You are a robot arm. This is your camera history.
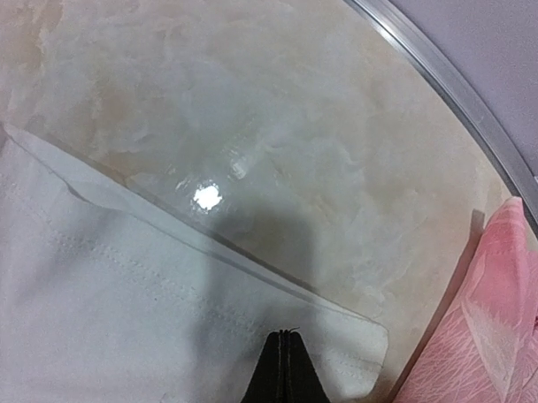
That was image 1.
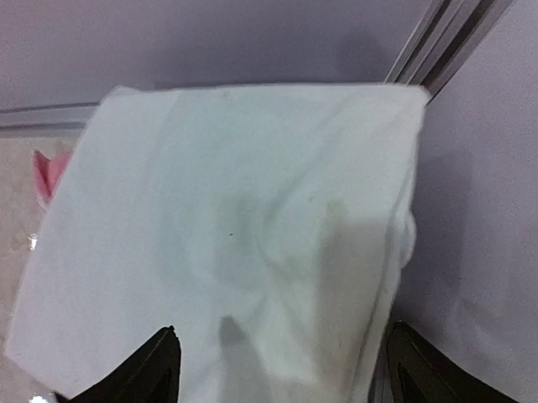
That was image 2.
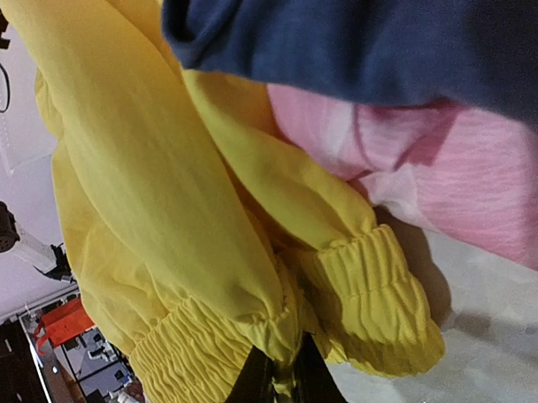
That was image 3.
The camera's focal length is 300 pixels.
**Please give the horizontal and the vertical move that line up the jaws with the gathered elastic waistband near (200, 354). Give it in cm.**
3.6 to the left / 2.8 down

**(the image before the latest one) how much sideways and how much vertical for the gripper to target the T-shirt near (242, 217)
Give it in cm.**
1.9 to the left / 1.5 up

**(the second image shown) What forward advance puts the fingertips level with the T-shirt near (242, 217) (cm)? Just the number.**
6.1

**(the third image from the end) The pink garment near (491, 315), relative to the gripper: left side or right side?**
right

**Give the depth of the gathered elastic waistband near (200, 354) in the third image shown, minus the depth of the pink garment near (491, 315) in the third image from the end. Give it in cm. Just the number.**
3.1

